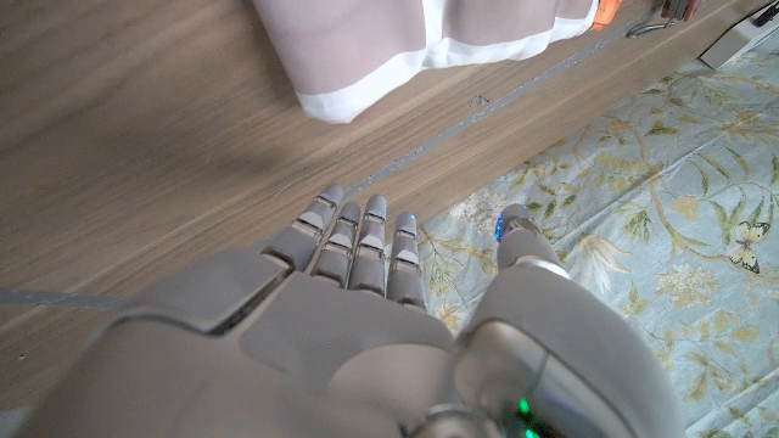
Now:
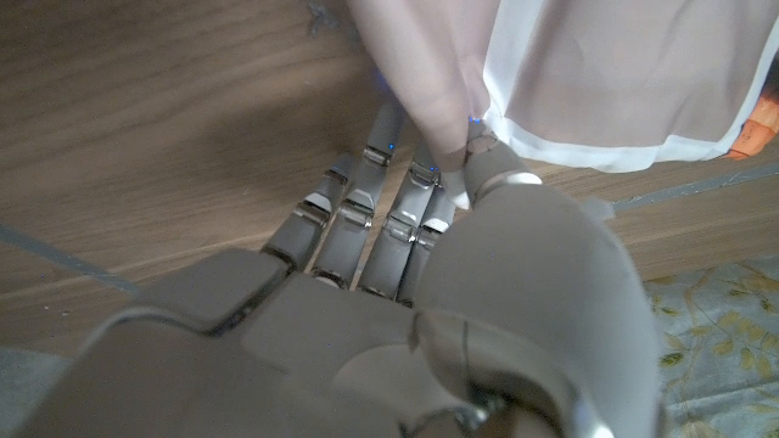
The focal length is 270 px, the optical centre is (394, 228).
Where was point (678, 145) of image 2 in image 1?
[562, 26]
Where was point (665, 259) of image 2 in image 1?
[558, 126]
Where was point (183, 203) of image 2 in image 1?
[141, 191]
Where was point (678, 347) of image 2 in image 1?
[572, 190]
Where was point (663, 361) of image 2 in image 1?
[565, 204]
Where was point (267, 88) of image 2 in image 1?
[213, 41]
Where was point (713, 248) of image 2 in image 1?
[588, 107]
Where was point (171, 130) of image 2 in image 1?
[113, 112]
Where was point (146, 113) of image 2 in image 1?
[80, 98]
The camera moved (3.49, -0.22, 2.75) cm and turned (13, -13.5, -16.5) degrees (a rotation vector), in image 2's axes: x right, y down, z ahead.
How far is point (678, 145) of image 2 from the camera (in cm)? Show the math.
In image 1: (562, 26)
Lens distortion: small, but non-square pixels can throw off triangulation
Estimated depth: about 16.4 cm
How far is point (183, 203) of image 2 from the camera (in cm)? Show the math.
In image 1: (141, 191)
Lens distortion: small
With the camera's turn undone = (141, 191) rotated by (-13, 13.5, 16.5) degrees = (253, 203)
Shift in x = 253 - 183 = 70 px
Pixels from centre = 253 - 394 = -141 px
Depth = (focal length * move right - pixels from centre * move ahead) / shift = (270 * 3.49 - (-141) * 2.75) / 70 = (942.3 - (-387.75)) / 70 = 1330.05 / 70 = 19.0 cm
